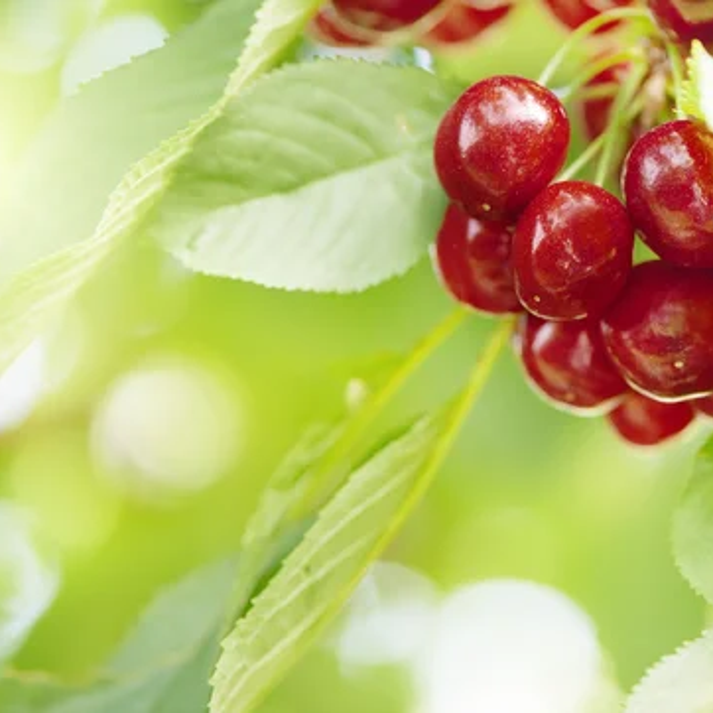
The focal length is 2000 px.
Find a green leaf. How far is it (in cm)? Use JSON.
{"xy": [312, 178], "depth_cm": 31.9}
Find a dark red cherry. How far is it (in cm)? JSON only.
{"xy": [682, 329], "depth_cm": 28.9}
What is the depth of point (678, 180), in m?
0.273
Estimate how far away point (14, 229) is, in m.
0.329
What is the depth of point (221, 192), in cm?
30.7
